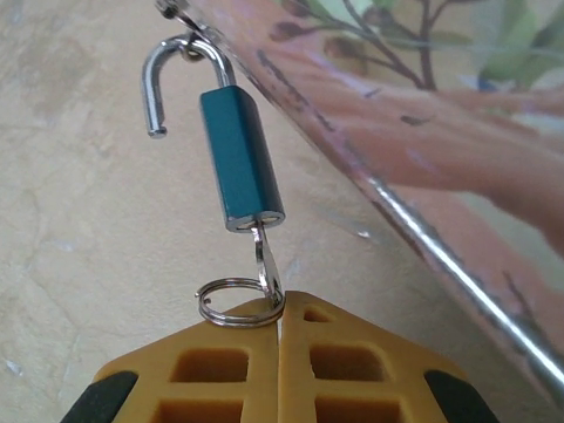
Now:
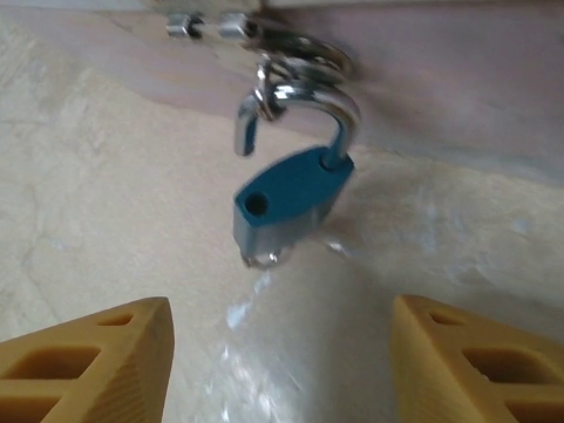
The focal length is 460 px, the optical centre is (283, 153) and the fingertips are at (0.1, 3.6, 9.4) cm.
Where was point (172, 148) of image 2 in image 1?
[189, 149]
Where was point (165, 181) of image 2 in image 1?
[184, 180]
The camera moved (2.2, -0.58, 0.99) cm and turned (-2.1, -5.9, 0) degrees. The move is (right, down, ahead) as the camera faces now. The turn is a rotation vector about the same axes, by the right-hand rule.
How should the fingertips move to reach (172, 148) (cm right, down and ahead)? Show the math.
In image 1: (189, 149)
Lens distortion: small
With the camera's turn undone = (189, 149) rotated by (2.1, 5.9, 0) degrees = (237, 132)
Disparity in x = 237 - 172 = 65 px
Pixels from centre = 237 - 283 = -46 px
Depth = (focal length * move right - pixels from centre * move ahead) / disparity = (460 * 2.2 - (-46) * 0.99) / 65 = (1012 - (-45.54)) / 65 = 1057.54 / 65 = 16.3 cm
Right of the camera = (x - centre x) * depth / focal length = (172 - 283) * 16.3 / 460 = -3.9 cm
Down from the camera = (y - centre y) * depth / focal length = (148 - 153) * 16.3 / 460 = -0.2 cm
From the fingertips = (right, down, depth) - fingertips = (-3.9, -0.2, 16.3) - (0.1, 3.6, 9.4) = (-4.0, -3.8, 6.9) cm
Is that point where the fingertips would close? no
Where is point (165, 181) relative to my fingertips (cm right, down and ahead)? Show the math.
In image 1: (184, 180)
Lens distortion: small
With the camera's turn undone = (184, 180) rotated by (2.1, 5.9, 0) degrees = (233, 163)
Disparity in x = 233 - 165 = 68 px
Pixels from centre = 233 - 283 = -50 px
Depth = (focal length * move right - pixels from centre * move ahead) / disparity = (460 * 2.2 - (-50) * 0.99) / 68 = (1012 - (-49.5)) / 68 = 1061.5 / 68 = 15.6 cm
Right of the camera = (x - centre x) * depth / focal length = (165 - 283) * 15.6 / 460 = -4.0 cm
Down from the camera = (y - centre y) * depth / focal length = (181 - 153) * 15.6 / 460 = 0.9 cm
From the fingertips = (right, down, depth) - fingertips = (-4.0, 0.9, 15.6) - (0.1, 3.6, 9.4) = (-4.1, -2.7, 6.2) cm
Is that point where the fingertips would close? no
